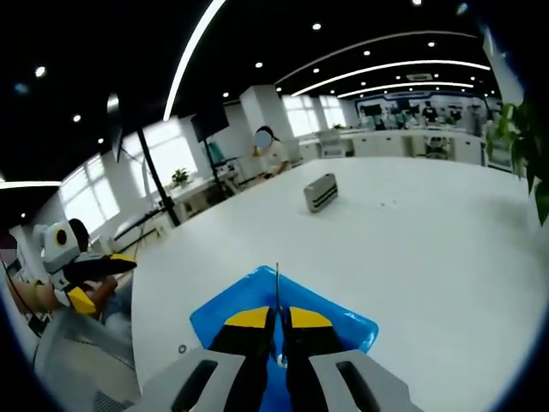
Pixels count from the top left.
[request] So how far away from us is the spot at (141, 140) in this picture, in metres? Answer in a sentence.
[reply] From the lens, the spot at (141, 140) is about 0.67 m away.
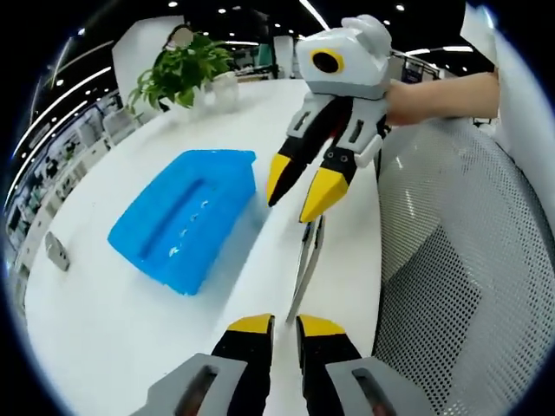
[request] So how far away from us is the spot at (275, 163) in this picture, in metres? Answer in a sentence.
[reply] From the lens, the spot at (275, 163) is about 0.16 m away.
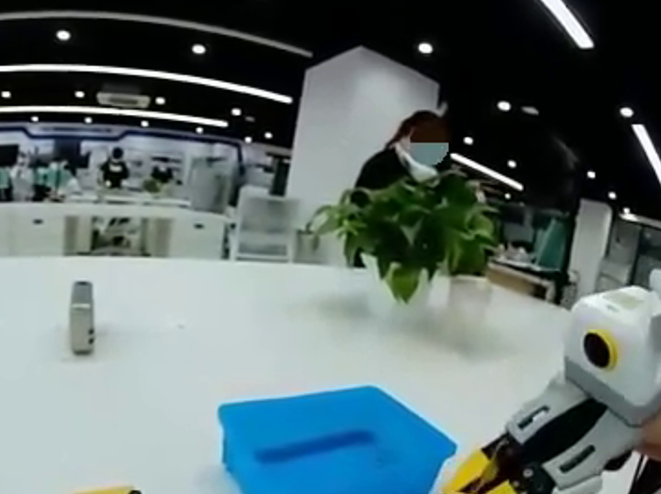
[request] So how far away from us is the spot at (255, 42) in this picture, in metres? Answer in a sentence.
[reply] From the lens, the spot at (255, 42) is about 3.56 m away.
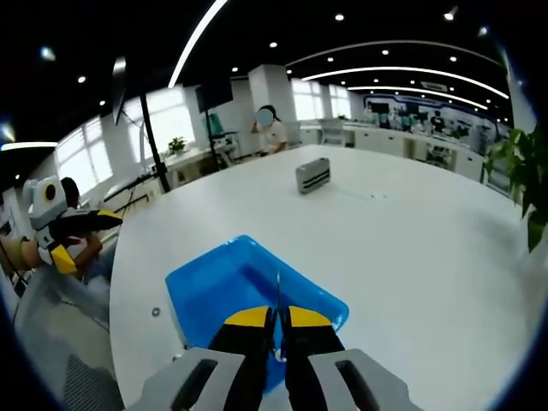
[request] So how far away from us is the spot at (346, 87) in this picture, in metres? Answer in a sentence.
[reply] From the lens, the spot at (346, 87) is about 4.92 m away.
